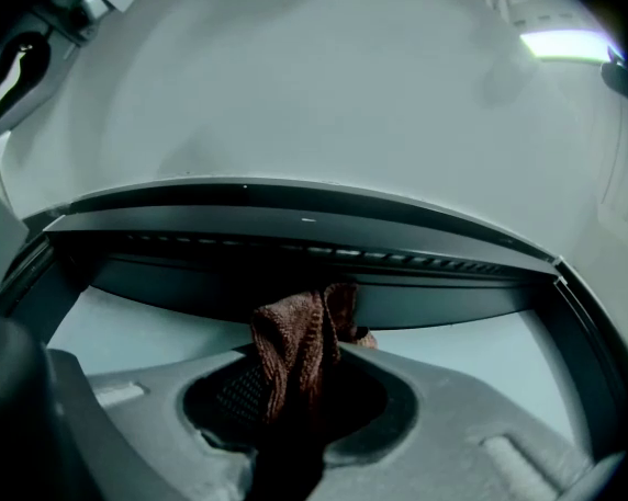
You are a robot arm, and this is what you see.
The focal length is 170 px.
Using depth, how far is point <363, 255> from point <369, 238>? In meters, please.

Approx. 0.011 meters.

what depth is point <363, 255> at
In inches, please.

Approx. 3.5 inches.

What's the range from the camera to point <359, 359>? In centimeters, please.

Approx. 7.5 centimeters.

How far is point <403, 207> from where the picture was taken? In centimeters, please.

Approx. 13.1 centimeters.

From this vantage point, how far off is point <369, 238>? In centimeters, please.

Approx. 8.4 centimeters.

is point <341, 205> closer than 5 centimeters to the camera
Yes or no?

No.

